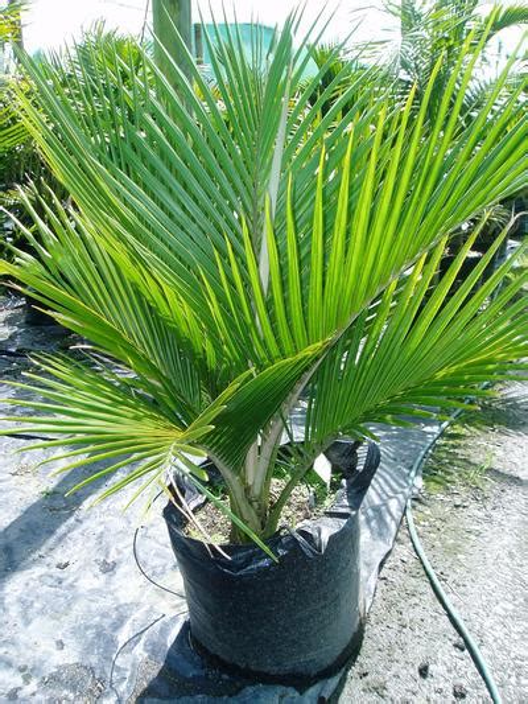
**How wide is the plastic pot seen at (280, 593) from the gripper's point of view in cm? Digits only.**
42

